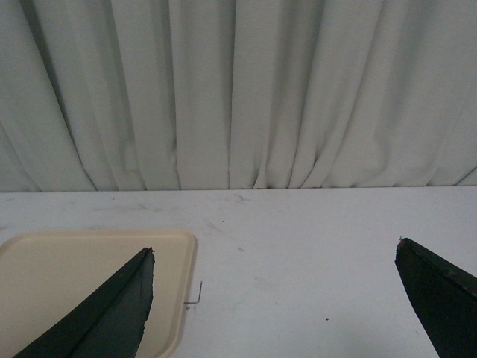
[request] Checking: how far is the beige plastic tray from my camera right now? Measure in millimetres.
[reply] 424 mm
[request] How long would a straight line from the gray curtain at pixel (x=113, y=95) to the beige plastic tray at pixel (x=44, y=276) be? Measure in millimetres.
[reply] 296 mm
